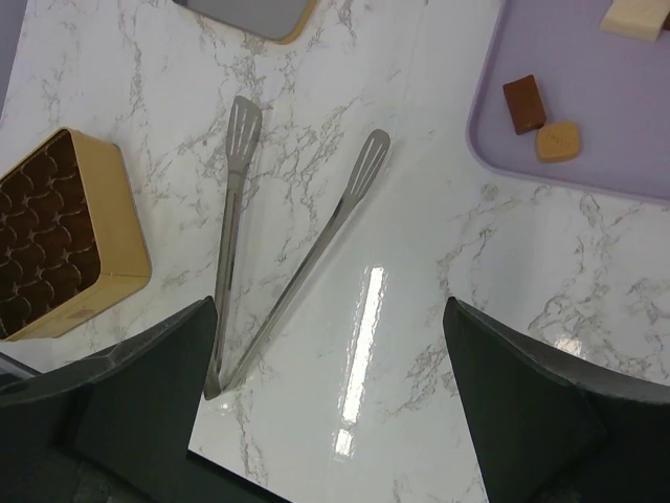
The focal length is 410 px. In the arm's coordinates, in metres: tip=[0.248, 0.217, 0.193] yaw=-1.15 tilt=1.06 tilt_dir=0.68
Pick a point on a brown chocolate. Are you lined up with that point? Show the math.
Brown chocolate: pixel (521, 93)
Spot straight below the gripper: (426, 310)
Error right in the image ≈ 0.076 m
Error up in the image ≈ 0.149 m
Image right, in the arm's axes = (cos(yaw), sin(yaw)) = (cos(-1.15), sin(-1.15)) = (0.408, -0.913)
Image up, in the arm's axes = (-sin(yaw), cos(yaw)) = (0.913, 0.408)
Move = error right × image right + error up × image up = 0.076 × (0.408, -0.913) + 0.149 × (0.913, 0.408) = (0.167, -0.009) m
Target = tip + move = (0.248, 0.217) + (0.167, -0.009) = (0.415, 0.208) m
Length of the move = √(0.167² + (-0.009)²) = 0.167 m
Lined up (within 0.02 m)? 0.167 ≥ 0.02, so no
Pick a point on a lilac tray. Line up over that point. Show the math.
Lilac tray: pixel (601, 81)
Spot straight below the gripper: (426, 310)
Error right in the image ≈ 0.128 m
Error up in the image ≈ 0.155 m
Image right, in the arm's axes = (cos(yaw), sin(yaw)) = (cos(-1.15), sin(-1.15)) = (0.408, -0.913)
Image up, in the arm's axes = (-sin(yaw), cos(yaw)) = (0.913, 0.408)
Move = error right × image right + error up × image up = 0.128 × (0.408, -0.913) + 0.155 × (0.913, 0.408) = (0.194, -0.054) m
Target = tip + move = (0.248, 0.217) + (0.194, -0.054) = (0.442, 0.163) m
Length of the move = √(0.194² + (-0.054)²) = 0.201 m
Lined up to begin with (within 0.02 m)? 0.201 ≥ 0.02, so no
